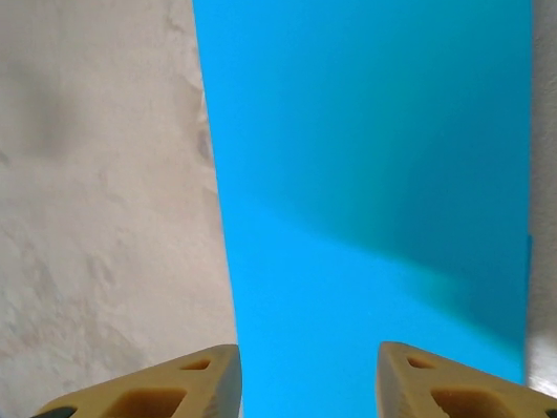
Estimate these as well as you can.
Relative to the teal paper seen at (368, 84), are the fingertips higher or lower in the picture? The fingertips are lower in the picture.
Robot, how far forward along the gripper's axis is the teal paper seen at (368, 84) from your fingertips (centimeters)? I'd say 4.2 centimetres.
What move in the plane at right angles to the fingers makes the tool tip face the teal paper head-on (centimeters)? Translate 1.5 centimetres to the right and 5.4 centimetres up.
